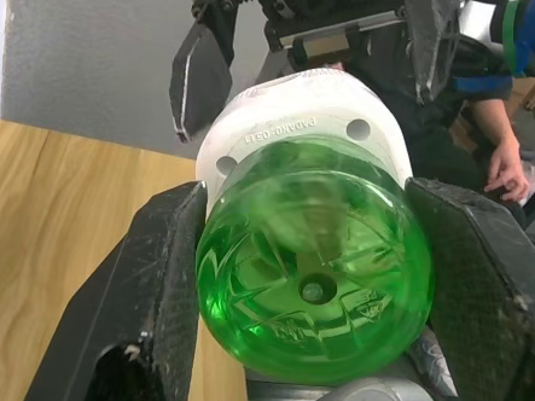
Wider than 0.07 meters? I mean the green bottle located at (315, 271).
No

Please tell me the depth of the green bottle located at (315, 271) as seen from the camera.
0.082 meters

